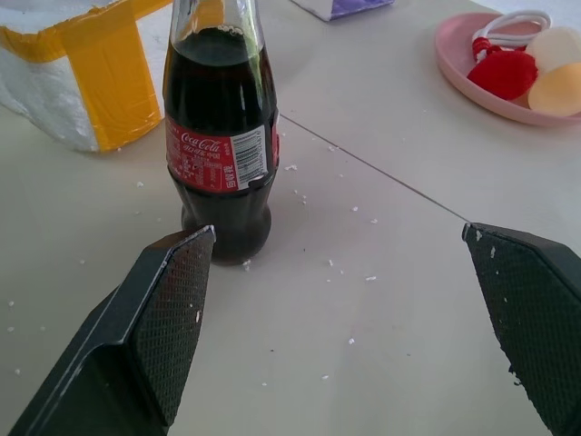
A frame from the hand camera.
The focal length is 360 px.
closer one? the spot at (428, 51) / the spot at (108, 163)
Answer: spot at (108, 163)
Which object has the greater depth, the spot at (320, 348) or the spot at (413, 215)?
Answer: spot at (413, 215)
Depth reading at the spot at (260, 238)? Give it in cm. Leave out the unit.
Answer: 24
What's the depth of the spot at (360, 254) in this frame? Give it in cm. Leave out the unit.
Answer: 27
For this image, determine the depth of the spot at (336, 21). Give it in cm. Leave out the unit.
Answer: 47
